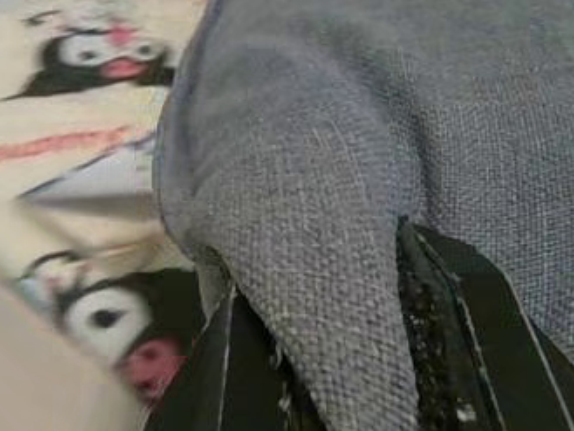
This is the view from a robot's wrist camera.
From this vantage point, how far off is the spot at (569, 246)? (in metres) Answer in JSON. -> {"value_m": 0.105}
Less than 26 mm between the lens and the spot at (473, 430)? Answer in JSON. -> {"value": false}
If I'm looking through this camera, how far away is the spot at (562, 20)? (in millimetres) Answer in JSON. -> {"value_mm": 143}
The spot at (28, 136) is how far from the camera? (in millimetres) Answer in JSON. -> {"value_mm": 728}
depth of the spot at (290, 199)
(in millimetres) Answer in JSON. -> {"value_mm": 89}
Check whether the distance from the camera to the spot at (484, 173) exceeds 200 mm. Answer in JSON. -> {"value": false}
